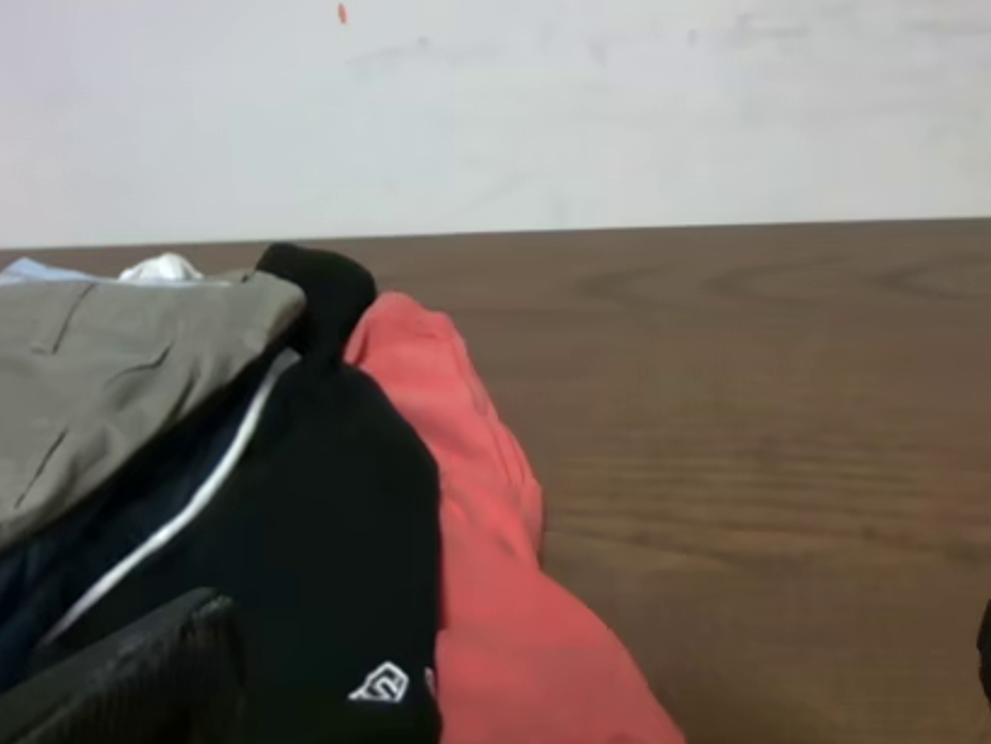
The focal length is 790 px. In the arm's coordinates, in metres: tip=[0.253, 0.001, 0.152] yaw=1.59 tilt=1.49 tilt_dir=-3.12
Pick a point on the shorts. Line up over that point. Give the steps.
Shorts: at (3, 407)
Spot straight below the gripper: below the image
Gap right in the image ≈ -0.271 m
Gap up in the image ≈ 0.213 m
Image right, in the arm's axes = (cos(yaw), sin(yaw)) = (cos(1.59), sin(1.59)) = (-0.019, 1.000)
Image up, in the arm's axes = (-sin(yaw), cos(yaw)) = (-1.000, -0.019)
Move = gap right × image right + gap up × image up = -0.271 × (-0.019, 1.000) + 0.213 × (-1.000, -0.019) = (-0.208, -0.275) m
Goal = tip + move = (0.253, 0.001) + (-0.208, -0.275) = (0.045, -0.274) m
Distance to move = √((-0.208)² + (-0.275)²) = 0.345 m
Lined up before moving (within 0.02 m)? 0.345 ≥ 0.02, so no
